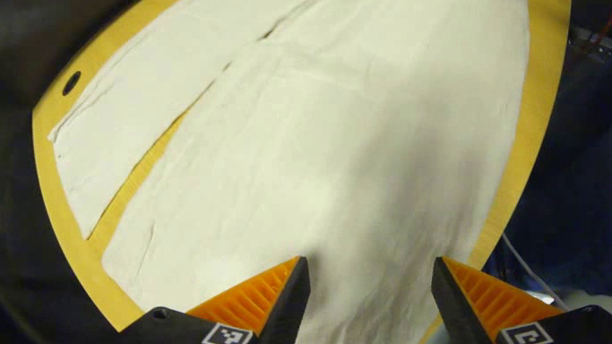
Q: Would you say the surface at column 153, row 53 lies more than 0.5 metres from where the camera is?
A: Nope
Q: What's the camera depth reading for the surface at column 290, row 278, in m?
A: ~0.132 metres
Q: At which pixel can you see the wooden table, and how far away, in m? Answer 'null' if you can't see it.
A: column 548, row 51, 0.190 metres
